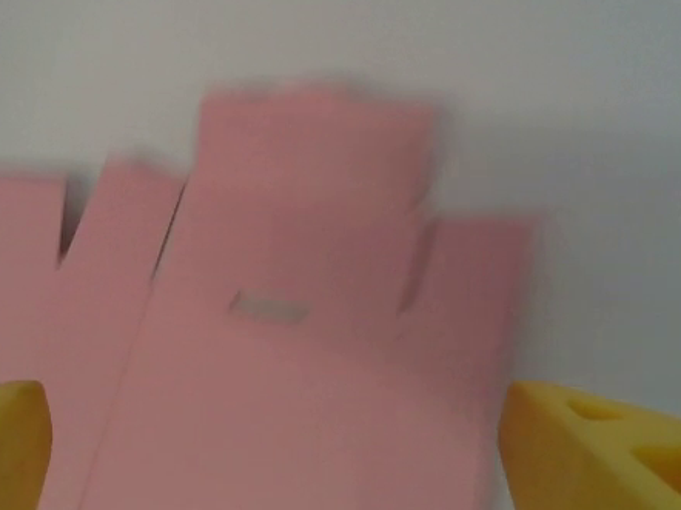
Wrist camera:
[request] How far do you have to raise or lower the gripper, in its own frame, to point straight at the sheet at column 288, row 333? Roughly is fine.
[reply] Down by 7 centimeters
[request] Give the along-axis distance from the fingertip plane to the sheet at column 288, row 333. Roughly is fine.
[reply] 10 centimeters
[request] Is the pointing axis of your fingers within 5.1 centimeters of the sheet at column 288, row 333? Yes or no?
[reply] No
